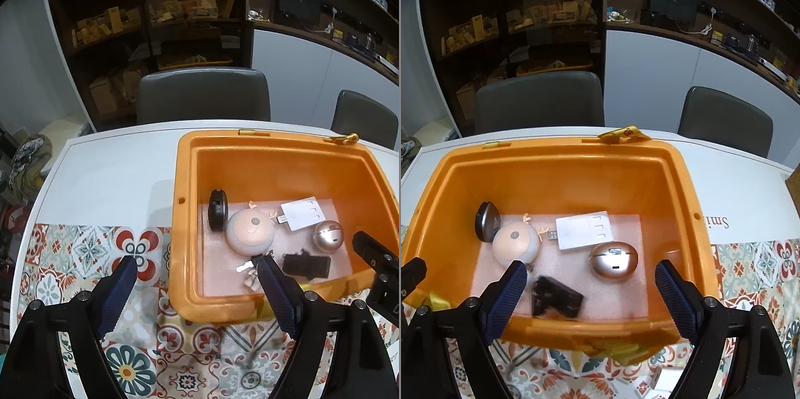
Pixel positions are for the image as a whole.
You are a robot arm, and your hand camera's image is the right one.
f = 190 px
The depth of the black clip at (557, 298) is 21.7 cm.
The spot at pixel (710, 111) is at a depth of 41.7 cm.
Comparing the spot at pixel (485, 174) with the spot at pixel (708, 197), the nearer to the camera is the spot at pixel (485, 174).
